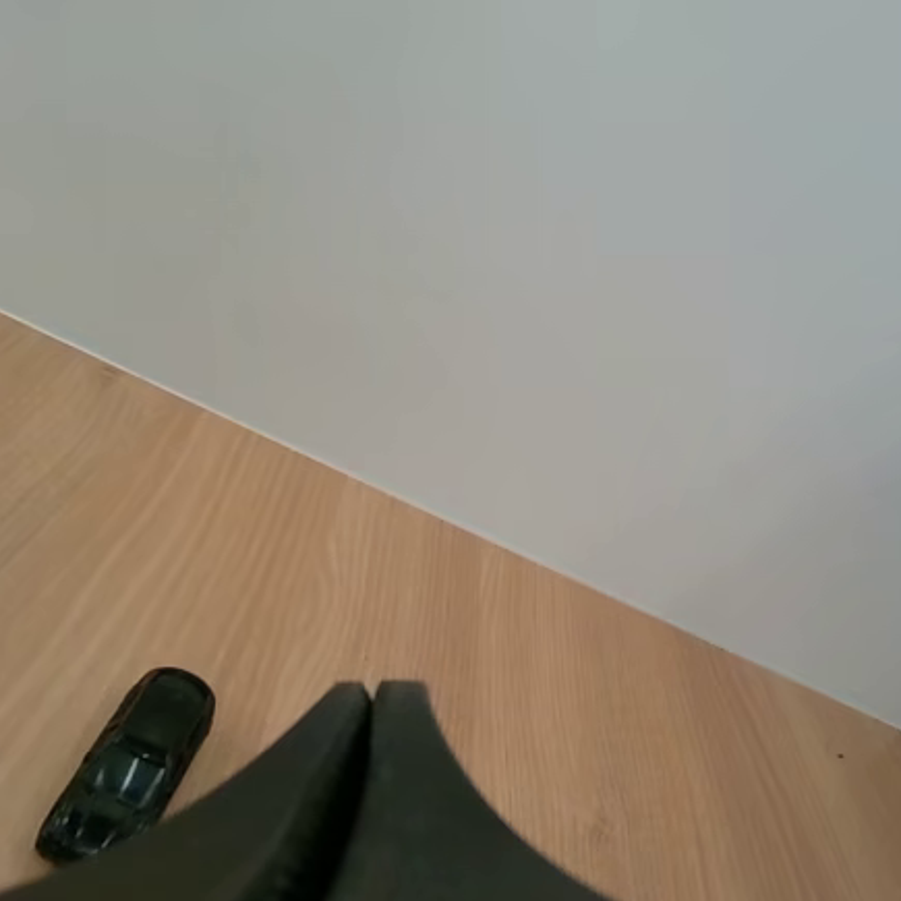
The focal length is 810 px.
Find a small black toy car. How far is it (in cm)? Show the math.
Position in the image: (129, 765)
Opposite edges: (91, 748), (170, 798)
Size in the image = sqrt((170 - 91)^2 + (798 - 748)^2) = 93 px
Real size: about 2.7 cm
Depth = focal length * real size / size in the image = 810 * 2.7 / 93 = 23.5 cm
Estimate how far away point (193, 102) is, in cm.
34.2
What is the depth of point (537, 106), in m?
0.340
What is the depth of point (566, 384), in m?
0.412
